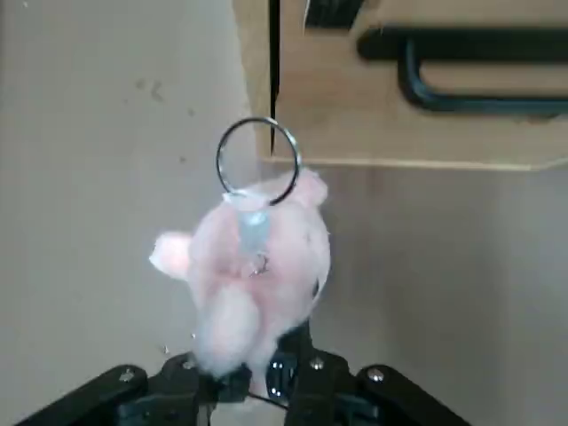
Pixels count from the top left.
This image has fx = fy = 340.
Query: Which object lies further away from the lens, the point at (508, 119) or the point at (27, 94)?
Result: point at (27, 94)
Query: Distance of the point at (357, 309) from the lens? (Unit: mm) Leave out the unit.
Result: 401
Query: Depth estimate for the point at (153, 77), please. (Unit: mm) Leave out the unit.
Result: 416
Query: Seen from the camera, which is farther off, the point at (540, 130) or the point at (82, 156)?
Result: point at (82, 156)
Query: Camera-to-point at (28, 251) range? (Unit: mm) Leave out the unit.
Result: 394
